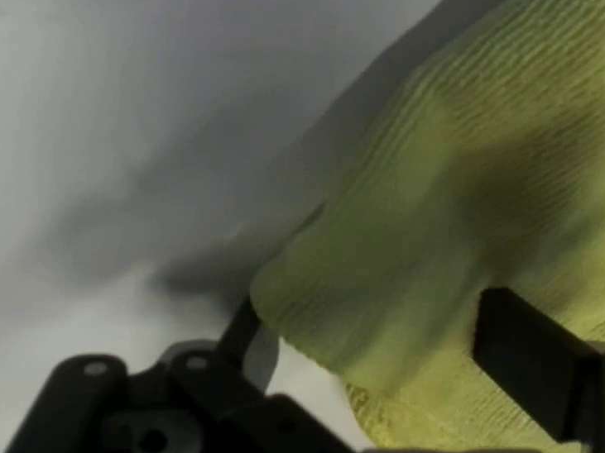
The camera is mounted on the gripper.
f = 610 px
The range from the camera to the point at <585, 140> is 14.2 centimetres.
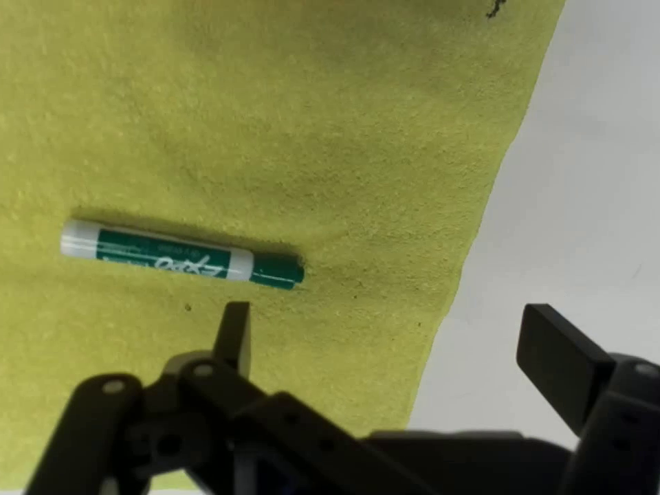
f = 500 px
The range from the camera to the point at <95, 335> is 27.2 centimetres.
